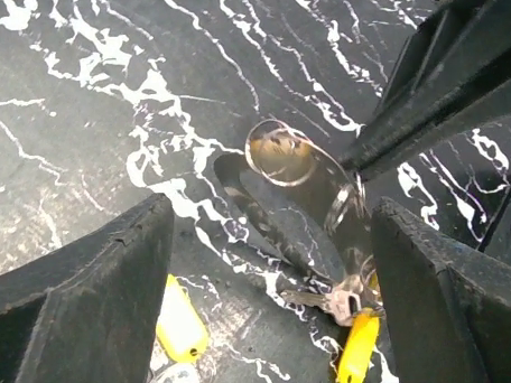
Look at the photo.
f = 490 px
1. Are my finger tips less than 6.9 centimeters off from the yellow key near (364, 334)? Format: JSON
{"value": false}
